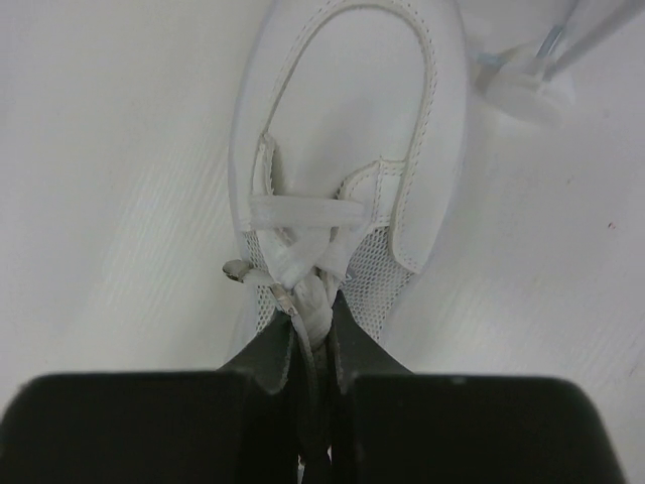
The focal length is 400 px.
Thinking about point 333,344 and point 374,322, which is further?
point 374,322

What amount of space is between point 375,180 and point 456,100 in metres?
0.036

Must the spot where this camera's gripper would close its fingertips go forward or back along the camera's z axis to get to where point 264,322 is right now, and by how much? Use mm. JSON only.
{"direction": "back", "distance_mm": 22}

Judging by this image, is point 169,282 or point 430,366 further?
point 169,282

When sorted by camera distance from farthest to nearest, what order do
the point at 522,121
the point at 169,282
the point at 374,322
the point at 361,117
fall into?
the point at 169,282 → the point at 522,121 → the point at 374,322 → the point at 361,117

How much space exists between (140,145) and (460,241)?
18.9cm

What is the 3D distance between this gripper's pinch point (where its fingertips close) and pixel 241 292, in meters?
0.092

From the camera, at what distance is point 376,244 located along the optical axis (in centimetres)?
12.9

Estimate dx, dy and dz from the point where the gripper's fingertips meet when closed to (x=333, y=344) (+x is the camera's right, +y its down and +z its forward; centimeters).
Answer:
(0.5, 0.4, -5.5)

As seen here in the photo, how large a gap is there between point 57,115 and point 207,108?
0.099 meters

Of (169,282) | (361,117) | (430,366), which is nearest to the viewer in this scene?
(361,117)

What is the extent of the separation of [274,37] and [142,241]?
0.544 ft

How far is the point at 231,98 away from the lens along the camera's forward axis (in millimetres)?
218

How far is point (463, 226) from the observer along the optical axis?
20.3 cm

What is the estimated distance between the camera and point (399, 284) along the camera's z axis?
0.469ft

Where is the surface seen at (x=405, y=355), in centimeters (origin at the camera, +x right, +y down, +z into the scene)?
(4.6, 6.1, 21.5)

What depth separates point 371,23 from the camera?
111 mm

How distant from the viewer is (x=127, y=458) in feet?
0.099

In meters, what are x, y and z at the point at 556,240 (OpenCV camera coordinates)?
(0.118, -0.001, 0.195)

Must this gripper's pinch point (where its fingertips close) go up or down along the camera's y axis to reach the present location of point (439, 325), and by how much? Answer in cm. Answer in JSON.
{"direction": "down", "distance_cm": 2.3}

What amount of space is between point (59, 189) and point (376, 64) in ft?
0.730

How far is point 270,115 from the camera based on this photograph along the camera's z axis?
0.113 m

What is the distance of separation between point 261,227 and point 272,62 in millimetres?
48

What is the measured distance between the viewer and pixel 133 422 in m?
0.032

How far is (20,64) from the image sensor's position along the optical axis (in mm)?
240

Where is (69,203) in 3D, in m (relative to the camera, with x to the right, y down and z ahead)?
(-0.157, -0.025, 0.244)

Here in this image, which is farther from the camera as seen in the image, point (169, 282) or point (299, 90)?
point (169, 282)
